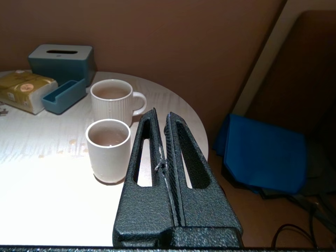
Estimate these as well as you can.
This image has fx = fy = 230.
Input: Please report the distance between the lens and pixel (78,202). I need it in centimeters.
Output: 37.6 centimeters.
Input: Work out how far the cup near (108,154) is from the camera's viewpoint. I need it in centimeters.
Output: Around 34.1 centimeters.
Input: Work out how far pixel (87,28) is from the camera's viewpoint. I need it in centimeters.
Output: Estimated at 66.8 centimeters.
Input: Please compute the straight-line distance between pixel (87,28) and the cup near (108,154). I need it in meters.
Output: approx 0.500 meters
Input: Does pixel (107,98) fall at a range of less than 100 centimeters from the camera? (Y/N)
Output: Y
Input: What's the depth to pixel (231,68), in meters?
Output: 0.823 meters.
